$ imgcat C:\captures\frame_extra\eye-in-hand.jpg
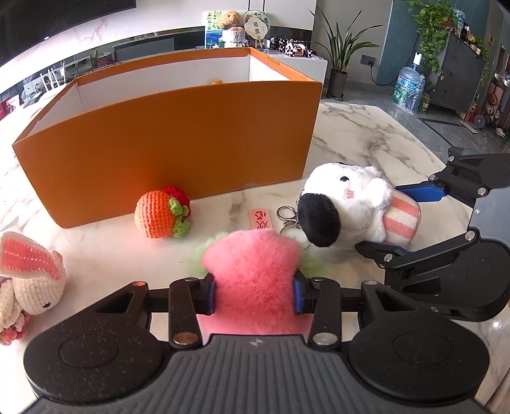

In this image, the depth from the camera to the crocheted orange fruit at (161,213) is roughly 185 millimeters.
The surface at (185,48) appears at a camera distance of 1251 millimeters.
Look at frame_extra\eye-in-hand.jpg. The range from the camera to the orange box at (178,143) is 190 millimeters.
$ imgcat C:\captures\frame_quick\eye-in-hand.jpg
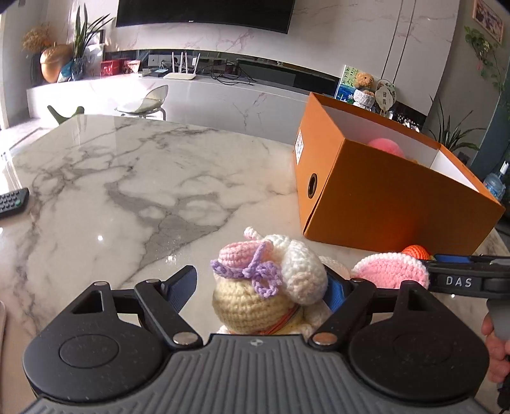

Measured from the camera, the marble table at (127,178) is 274 millimeters away.
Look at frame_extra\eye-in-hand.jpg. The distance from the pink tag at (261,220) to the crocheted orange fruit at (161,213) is 96 millimeters.
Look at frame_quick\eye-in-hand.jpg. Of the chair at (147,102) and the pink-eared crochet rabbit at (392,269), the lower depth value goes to the pink-eared crochet rabbit.
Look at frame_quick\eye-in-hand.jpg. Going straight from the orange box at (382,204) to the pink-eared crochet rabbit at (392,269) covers 94 millimeters.
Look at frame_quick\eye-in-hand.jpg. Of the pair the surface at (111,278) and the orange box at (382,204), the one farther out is the orange box at (382,204).
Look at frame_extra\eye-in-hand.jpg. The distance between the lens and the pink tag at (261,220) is 233 millimeters.
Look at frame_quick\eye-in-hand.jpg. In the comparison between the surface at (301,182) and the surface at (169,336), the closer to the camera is the surface at (169,336).
